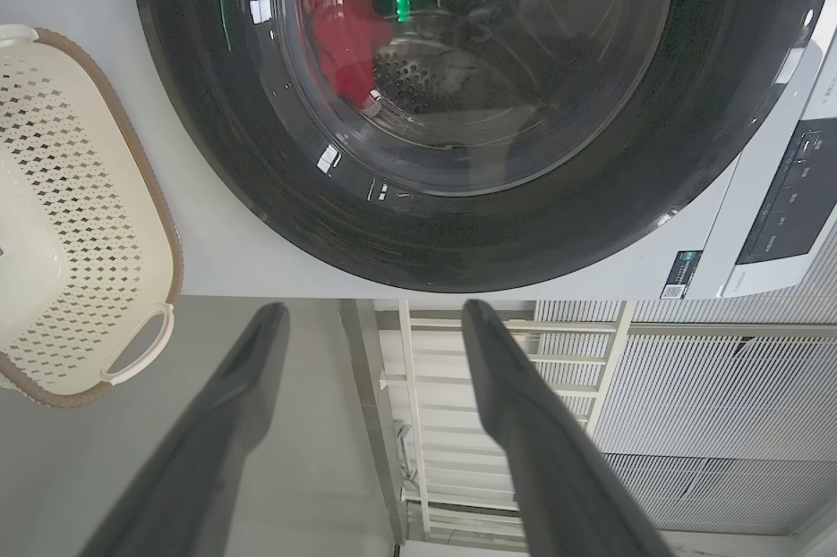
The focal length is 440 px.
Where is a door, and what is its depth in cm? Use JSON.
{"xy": [427, 235], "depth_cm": 43.0}
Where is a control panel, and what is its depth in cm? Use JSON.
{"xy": [803, 190], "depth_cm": 38.1}
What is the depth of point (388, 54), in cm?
43.8
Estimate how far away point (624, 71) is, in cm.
36.2
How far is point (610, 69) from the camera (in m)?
0.368
